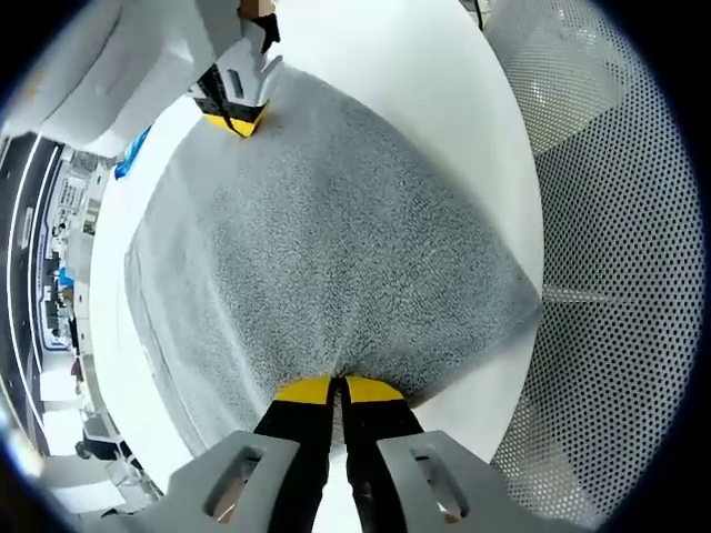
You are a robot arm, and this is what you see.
distance from pixel 258,260 to the grey towel at 333,243 is roughly 5.3 cm
Of pixel 258,260 and pixel 370,287, the camera is farther from pixel 258,260.
From the lens, the grey towel at 333,243 is about 12.7 cm away.
From where the picture was taken, pixel 269,327 is about 13.5 cm away.
Seen from the camera, pixel 538,301 lies at a depth of 8.9 cm.
The distance from the camera to pixel 152,271 comes out to 21.3 cm.
In this photo, of pixel 302,114 and pixel 536,331, the more distant one is pixel 302,114.
A string stretched from pixel 370,287 to pixel 538,301 would measure 9.1 cm.
